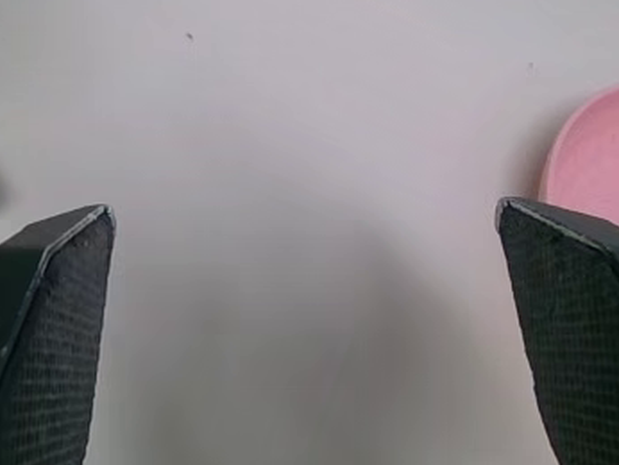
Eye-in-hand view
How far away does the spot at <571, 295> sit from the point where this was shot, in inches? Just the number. 3.3
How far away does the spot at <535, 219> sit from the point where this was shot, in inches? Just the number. 3.7
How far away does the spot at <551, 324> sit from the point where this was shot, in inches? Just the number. 3.5
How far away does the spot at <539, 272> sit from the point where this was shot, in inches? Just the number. 3.7
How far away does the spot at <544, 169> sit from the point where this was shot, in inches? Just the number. 8.9
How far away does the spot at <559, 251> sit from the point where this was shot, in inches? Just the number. 3.5
